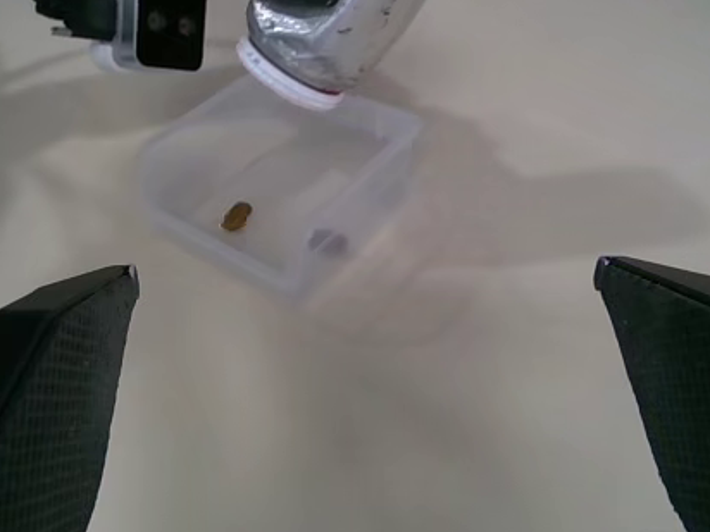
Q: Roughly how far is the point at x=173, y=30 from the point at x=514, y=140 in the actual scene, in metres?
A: About 0.196 metres apart.
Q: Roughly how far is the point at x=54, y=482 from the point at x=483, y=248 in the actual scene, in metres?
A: About 0.269 metres apart.
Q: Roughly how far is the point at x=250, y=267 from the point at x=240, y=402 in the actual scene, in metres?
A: About 0.069 metres apart.
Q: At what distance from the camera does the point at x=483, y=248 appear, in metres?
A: 0.321 metres.
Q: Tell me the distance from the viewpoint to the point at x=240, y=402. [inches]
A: About 10.3 inches from the camera.
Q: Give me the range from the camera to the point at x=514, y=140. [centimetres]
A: 37.9 centimetres or so.
